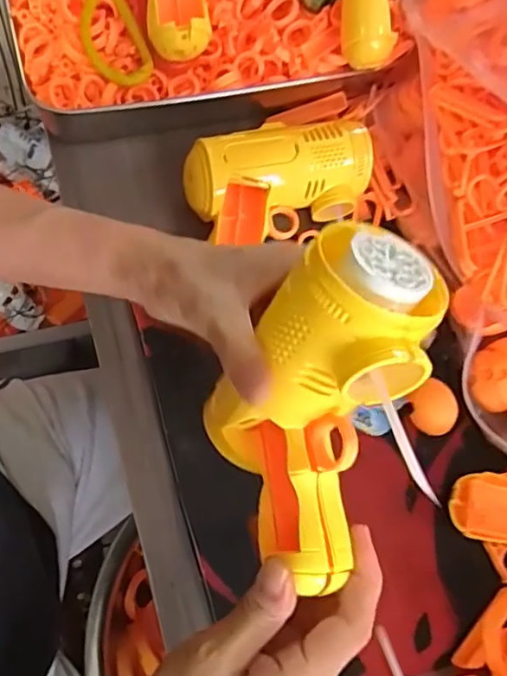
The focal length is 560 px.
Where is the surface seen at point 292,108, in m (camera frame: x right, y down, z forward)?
(0.023, -0.184, 0.486)

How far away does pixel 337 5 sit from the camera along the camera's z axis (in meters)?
0.440

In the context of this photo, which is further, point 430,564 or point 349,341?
point 430,564

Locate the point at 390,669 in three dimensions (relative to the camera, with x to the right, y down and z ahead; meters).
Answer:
(0.081, 0.211, 0.361)

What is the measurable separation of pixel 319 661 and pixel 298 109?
40.4cm

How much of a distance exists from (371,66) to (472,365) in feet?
0.745

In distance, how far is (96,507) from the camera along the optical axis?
48.5cm

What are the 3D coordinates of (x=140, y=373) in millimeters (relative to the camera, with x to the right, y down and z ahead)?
(-88, 28, 407)

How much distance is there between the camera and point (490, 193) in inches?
16.40

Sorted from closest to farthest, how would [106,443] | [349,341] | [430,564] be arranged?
[349,341]
[430,564]
[106,443]

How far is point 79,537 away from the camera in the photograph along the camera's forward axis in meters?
0.479

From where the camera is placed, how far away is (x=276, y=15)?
0.454m

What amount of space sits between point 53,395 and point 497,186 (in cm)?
38.3

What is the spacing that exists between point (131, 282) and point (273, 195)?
6.75 inches

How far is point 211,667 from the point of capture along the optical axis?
0.238 metres

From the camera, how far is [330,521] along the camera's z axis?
0.259 m

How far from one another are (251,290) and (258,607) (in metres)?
0.145

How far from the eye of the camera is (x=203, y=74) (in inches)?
17.84

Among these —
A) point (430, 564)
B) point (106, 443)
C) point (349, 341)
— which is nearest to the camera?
point (349, 341)

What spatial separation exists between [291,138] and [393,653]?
35.0cm

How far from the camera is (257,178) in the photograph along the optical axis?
16.26 inches

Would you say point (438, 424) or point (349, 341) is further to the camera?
point (438, 424)
